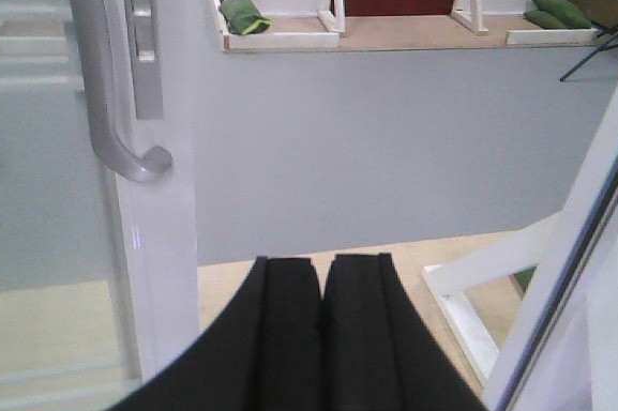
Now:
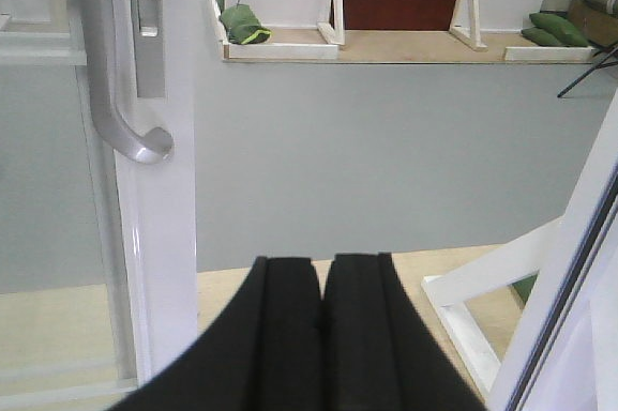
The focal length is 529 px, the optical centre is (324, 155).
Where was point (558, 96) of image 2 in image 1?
[561, 80]
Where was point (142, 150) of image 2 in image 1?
[142, 171]
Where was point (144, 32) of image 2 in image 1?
[141, 57]
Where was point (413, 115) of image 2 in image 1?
[415, 102]
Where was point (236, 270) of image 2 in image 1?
[239, 263]
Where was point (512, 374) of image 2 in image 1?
[512, 364]
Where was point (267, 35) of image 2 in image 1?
[267, 25]
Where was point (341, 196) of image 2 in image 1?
[344, 187]
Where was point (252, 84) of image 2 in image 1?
[253, 75]
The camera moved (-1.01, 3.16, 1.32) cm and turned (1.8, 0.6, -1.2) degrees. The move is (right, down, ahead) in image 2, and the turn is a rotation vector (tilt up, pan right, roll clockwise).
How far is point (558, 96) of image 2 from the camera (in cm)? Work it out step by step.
In image 1: (561, 80)
Lens distortion: small
Without the rotation = (561, 80) rotated by (-1.8, -0.6, 1.2) degrees = (555, 102)
Shift in y = 102 - 96 = 6 px, too small to triangulate
Estimated depth: about 274.2 cm
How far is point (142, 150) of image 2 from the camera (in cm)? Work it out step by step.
In image 1: (142, 171)
Lens distortion: small
Without the rotation = (142, 171) rotated by (-1.8, -0.6, 1.2) degrees = (135, 184)
Shift in y = 184 - 150 = 34 px
Pixels from centre = 184 - 155 = 29 px
Depth = (focal length * move down - pixels from centre * move ahead) / shift = (529 * 3.16 - 29 * 1.32) / 34 = (1671.64 - 38.28) / 34 = 1633.36 / 34 = 48.0 cm
